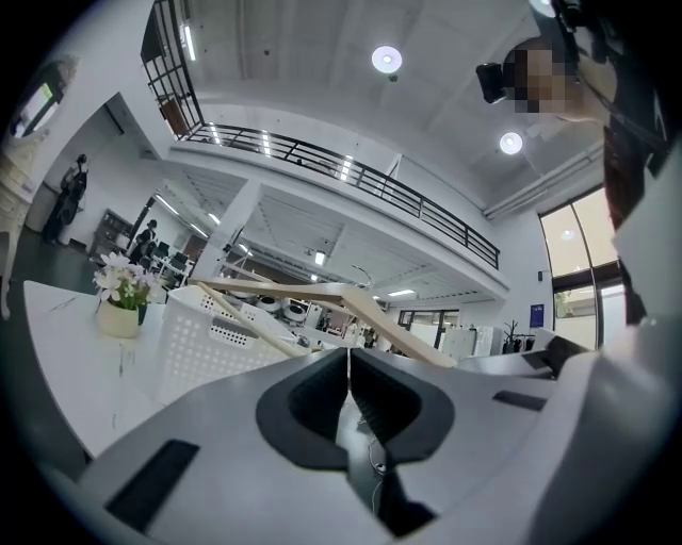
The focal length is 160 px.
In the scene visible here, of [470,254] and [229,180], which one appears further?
[470,254]

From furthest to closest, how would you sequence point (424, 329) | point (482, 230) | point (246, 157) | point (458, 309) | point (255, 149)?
point (424, 329) → point (458, 309) → point (482, 230) → point (255, 149) → point (246, 157)

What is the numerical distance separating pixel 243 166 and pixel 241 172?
5.55 inches

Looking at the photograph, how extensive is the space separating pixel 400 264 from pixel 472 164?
315.3 cm

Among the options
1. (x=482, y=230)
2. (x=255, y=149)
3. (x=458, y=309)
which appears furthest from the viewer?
(x=458, y=309)

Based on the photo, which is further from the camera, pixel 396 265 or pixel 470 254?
pixel 396 265

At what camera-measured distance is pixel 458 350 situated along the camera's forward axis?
3.12 m

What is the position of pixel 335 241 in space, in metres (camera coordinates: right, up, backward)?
(-0.187, 0.691, -3.621)

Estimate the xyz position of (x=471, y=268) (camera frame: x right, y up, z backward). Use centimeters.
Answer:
(245.8, 4.9, -261.9)

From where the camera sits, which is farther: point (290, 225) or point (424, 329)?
point (424, 329)

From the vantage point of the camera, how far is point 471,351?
2809 millimetres

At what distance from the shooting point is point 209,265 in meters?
1.64

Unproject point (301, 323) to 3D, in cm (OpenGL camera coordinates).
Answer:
(-56.8, -69.8, -207.1)

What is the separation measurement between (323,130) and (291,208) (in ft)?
12.00

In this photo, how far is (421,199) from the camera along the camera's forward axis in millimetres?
2880

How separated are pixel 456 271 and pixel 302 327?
2772mm

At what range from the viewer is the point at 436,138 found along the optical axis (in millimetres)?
2718

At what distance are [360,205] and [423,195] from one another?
1.90m

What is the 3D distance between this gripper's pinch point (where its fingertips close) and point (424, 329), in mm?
6556

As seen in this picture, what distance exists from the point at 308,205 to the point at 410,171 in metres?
2.67

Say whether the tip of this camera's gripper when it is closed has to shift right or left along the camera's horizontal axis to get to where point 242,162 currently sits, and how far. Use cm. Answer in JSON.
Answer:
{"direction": "left", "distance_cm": 161.2}

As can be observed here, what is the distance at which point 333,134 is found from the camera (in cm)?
432.2

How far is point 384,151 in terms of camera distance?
4.38m

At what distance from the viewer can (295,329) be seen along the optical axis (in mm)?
1936

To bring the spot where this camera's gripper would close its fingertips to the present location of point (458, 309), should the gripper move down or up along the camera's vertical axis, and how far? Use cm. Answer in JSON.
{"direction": "down", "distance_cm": 108.6}

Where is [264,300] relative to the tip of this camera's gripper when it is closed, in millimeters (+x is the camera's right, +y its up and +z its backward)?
(-1036, -333, -1861)

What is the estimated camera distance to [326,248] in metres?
4.14
